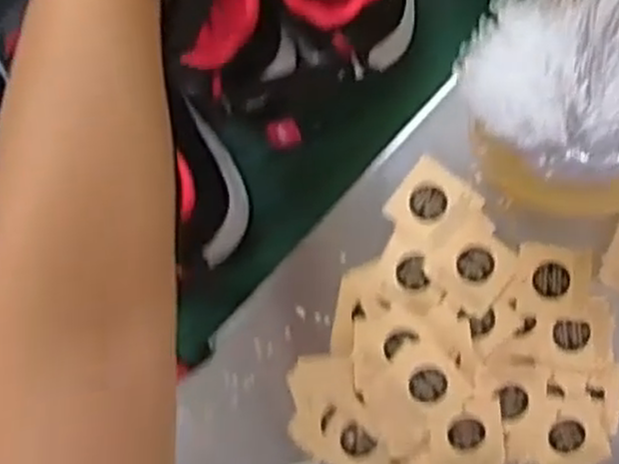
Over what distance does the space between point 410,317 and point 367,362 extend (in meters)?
0.04

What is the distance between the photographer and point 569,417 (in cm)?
45.3

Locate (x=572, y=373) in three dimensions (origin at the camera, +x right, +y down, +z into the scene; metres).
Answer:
(0.160, 0.086, 0.452)

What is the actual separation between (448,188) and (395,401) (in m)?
0.13

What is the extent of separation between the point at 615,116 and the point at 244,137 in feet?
0.84

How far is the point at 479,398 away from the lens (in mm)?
453

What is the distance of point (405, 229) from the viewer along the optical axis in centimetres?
46.6

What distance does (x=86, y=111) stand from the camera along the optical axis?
0.969 feet

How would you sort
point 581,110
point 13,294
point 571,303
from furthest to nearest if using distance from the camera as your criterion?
point 571,303, point 581,110, point 13,294

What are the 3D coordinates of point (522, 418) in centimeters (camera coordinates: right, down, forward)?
(13.0, 11.4, 45.6)

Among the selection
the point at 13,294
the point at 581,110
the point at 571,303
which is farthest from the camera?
the point at 571,303

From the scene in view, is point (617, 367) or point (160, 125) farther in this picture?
point (617, 367)

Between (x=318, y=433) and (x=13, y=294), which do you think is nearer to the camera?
(x=13, y=294)

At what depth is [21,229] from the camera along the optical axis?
0.910 ft

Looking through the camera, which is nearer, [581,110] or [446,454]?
[581,110]

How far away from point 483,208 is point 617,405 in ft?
0.48

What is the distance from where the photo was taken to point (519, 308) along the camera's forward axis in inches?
17.85

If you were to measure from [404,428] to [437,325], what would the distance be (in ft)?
0.22

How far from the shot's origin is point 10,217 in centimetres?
27.7

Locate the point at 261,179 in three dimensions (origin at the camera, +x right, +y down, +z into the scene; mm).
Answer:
(-31, -35, 514)

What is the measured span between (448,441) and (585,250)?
143 millimetres

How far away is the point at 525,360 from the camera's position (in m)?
0.45

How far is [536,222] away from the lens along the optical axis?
18.17 inches
